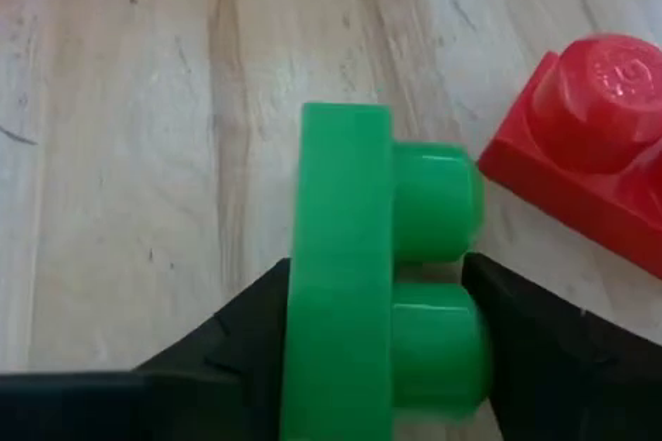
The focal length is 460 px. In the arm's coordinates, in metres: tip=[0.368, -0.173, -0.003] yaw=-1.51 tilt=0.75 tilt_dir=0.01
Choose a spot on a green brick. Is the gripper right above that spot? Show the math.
Green brick: at (382, 274)
Spot straight below the gripper: (378, 271)
Offset right in the picture ≈ -0.003 m
Offset up in the picture ≈ -0.006 m
Picture right, in the arm's axes = (cos(yaw), sin(yaw)) = (cos(-1.51), sin(-1.51)) = (0.061, -0.998)
Picture up, in the arm's axes = (-sin(yaw), cos(yaw)) = (0.998, 0.061)
Move = offset right × picture right + offset up × picture up = -0.003 × (0.061, -0.998) + (-0.006) × (0.998, 0.061) = (-0.006, 0.003) m
Goal = tip + move = (0.368, -0.173) + (-0.006, 0.003) = (0.362, -0.170) m
Distance to move = √((-0.006)² + 0.003²) = 0.007 m
Lined up (within 0.02 m)? 0.007 < 0.02, so yes
